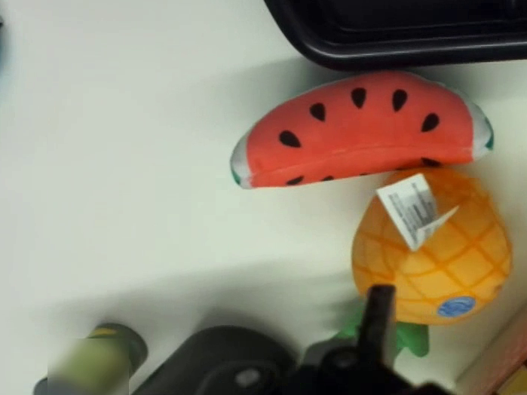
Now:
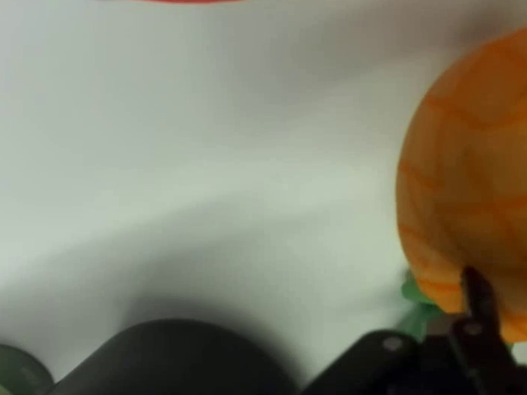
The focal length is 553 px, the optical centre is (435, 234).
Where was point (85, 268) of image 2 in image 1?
[183, 287]
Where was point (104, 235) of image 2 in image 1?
[199, 271]
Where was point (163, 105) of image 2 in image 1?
[251, 208]
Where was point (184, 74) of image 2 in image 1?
[266, 194]
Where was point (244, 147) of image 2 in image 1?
[293, 236]
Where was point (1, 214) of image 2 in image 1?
[139, 250]
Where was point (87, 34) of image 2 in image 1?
[215, 166]
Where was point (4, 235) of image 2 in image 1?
[138, 262]
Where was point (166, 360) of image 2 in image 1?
[234, 353]
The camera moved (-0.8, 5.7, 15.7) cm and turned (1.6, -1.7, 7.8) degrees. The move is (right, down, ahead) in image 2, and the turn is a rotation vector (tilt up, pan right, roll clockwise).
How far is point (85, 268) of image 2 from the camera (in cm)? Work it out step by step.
Same point in image 1: (183, 287)
Lens distortion: small
With the camera's turn undone = (183, 287) rotated by (-1.6, 1.7, -7.8) degrees = (212, 334)
Disparity in x = 212 - 85 = 127 px
Pixels from centre = 212 - 435 = -223 px
Depth = (focal length * move right - pixels from centre * move ahead) / disparity = (553 * (-0.8) - (-223) * 15.7) / 127 = (-442.4 - (-3501.1)) / 127 = 3058.7 / 127 = 24.1 cm
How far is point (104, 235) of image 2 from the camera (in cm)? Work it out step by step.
Same point in image 1: (199, 271)
Lens distortion: small
With the camera's turn undone = (199, 271) rotated by (-1.6, 1.7, -7.8) degrees = (226, 316)
Disparity in x = 226 - 104 = 122 px
Pixels from centre = 226 - 435 = -209 px
Depth = (focal length * move right - pixels from centre * move ahead) / disparity = (553 * (-0.8) - (-209) * 15.7) / 122 = (-442.4 - (-3281.3)) / 122 = 2838.9 / 122 = 23.3 cm
